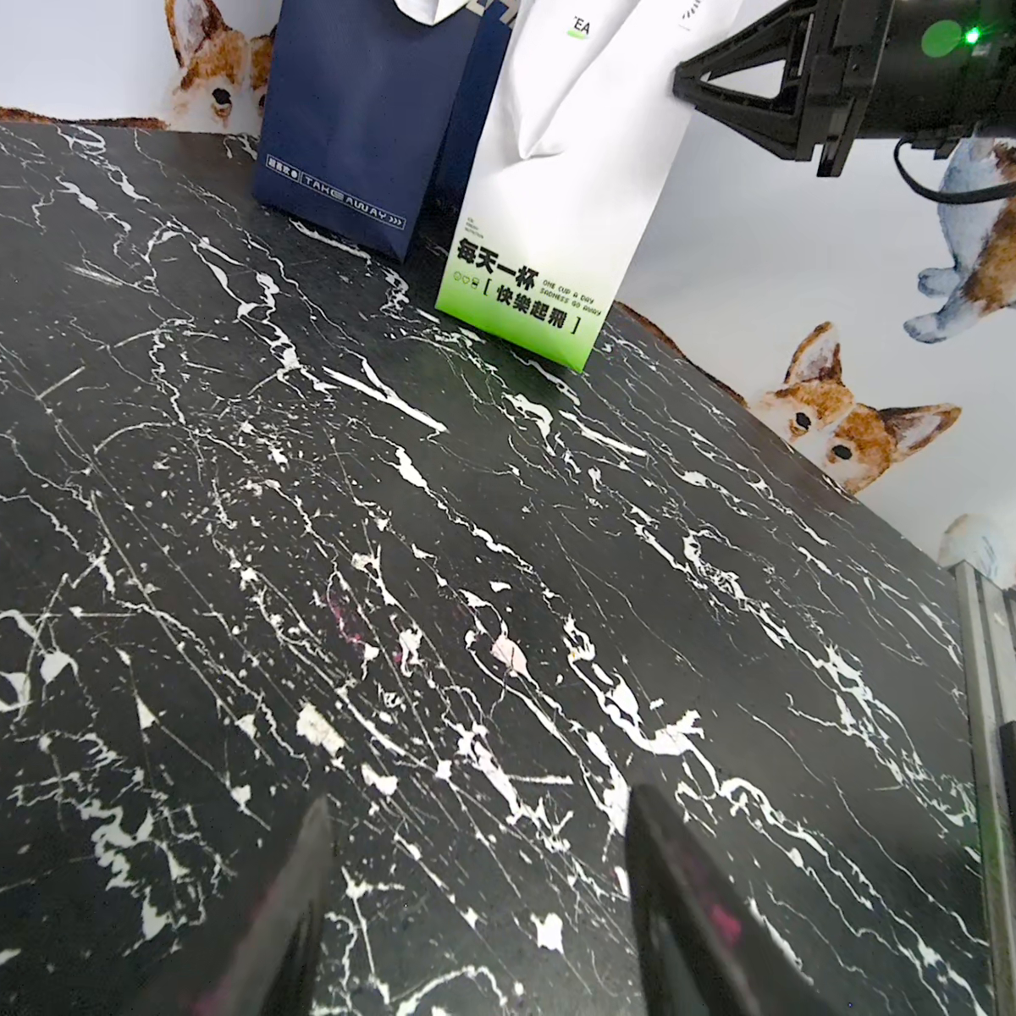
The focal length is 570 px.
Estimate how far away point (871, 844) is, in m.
0.28
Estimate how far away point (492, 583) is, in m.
0.28
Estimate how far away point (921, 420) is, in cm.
53.4
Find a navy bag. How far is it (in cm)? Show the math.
Position in the image: (363, 69)
Opposite edges: (269, 82), (442, 137)
Size in the image = √((442 - 269)² + (137 - 82)²) = 182 px
Actual size ≈ 11.3 cm
Distance from the camera = focal length · actual size / size in the image = 570 · 11.3 / 182 = 35.4 cm
